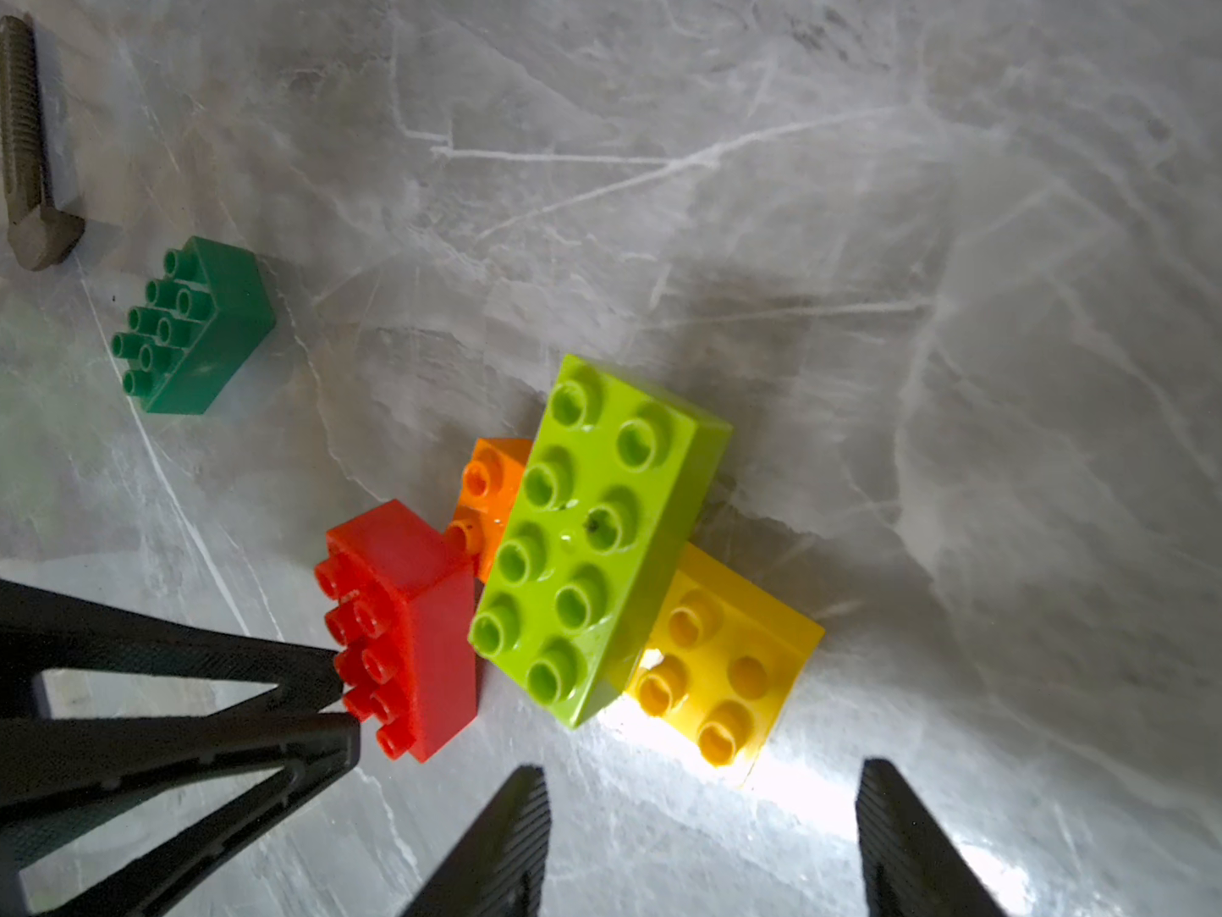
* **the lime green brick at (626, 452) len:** 6 cm
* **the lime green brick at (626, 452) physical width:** 4 cm
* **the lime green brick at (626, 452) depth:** 11 cm
